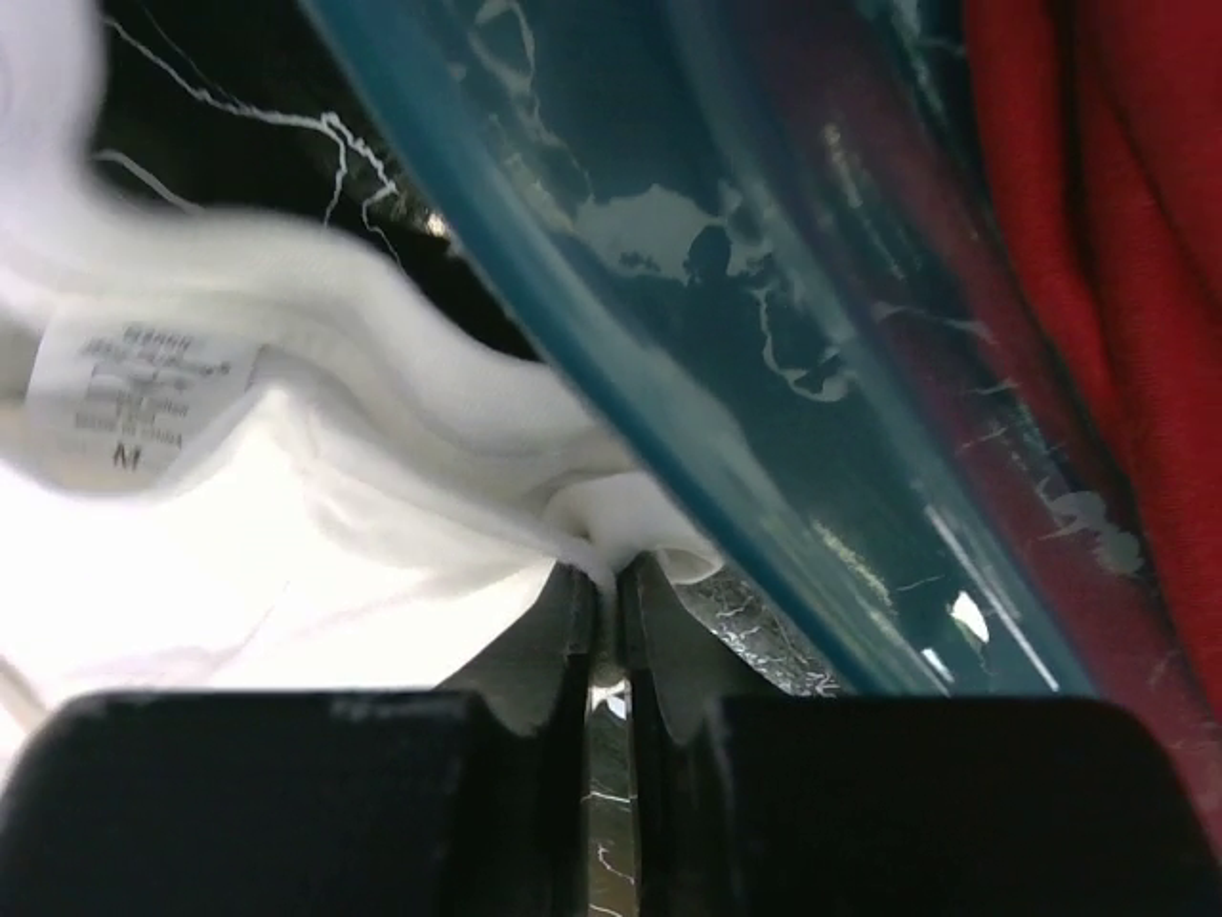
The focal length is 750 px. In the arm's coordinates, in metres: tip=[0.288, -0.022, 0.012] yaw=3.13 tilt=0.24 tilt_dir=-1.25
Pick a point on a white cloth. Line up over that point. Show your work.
White cloth: pixel (367, 514)
Going straight down, the gripper lands at: (611, 551)
Gap right in the picture ≈ -0.046 m
Gap up in the picture ≈ 0.012 m
Picture right, in the arm's axes = (cos(yaw), sin(yaw)) = (cos(3.13), sin(3.13)) = (-1.000, 0.012)
Picture up, in the arm's axes = (-sin(yaw), cos(yaw)) = (-0.012, -1.000)
Move = gap right * picture right + gap up * picture up = -0.046 * (-1.000, 0.012) + 0.012 * (-0.012, -1.000) = (0.046, -0.013) m
Goal = tip + move = (0.288, -0.022) + (0.046, -0.013) = (0.334, -0.035) m
Distance to move = sqrt(0.046^2 + (-0.013)^2) = 0.048 m
Already lined up (within 0.02 m)? 0.048 >= 0.02, so no
